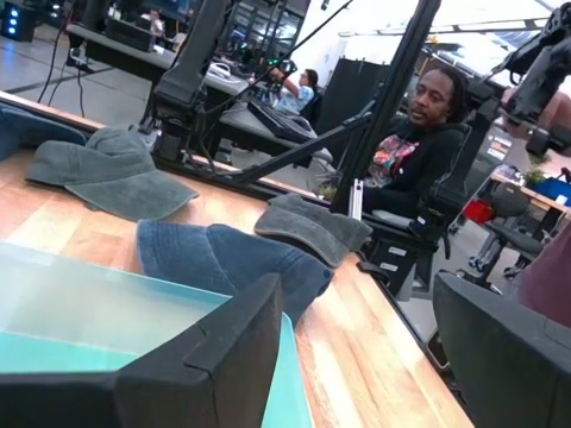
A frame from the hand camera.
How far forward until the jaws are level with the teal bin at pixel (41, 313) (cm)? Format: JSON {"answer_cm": 14.6}
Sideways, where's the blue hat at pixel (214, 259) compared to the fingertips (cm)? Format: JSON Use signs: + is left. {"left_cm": 12.0}
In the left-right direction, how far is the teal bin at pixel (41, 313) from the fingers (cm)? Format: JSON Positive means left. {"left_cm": 21.7}
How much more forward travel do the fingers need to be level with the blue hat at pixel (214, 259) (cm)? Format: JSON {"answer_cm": 27.3}
